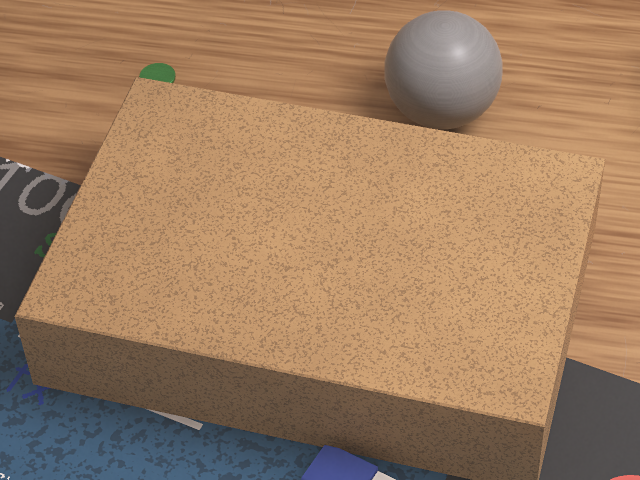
In the actual world, the box located at 320,279 is how far from the ball located at 443,69? [mm] No need to be exact.
About 138 mm
What's the depth of the ball located at 443,69 in this frame? [mm] No need to be exact.
About 757 mm
What distance separates point 147,249 from the camera? [mm] No need to be exact.
About 689 mm
Can you measure point 574,209 to the coin located at 158,72? [mm] No need to be exact.
About 243 mm
Checking: how far is the box located at 320,279 from my camera right now? [mm] No need to be exact.
About 675 mm
I want to know how far point 633,220 is from the camera. [mm] No need to be exact.
About 757 mm
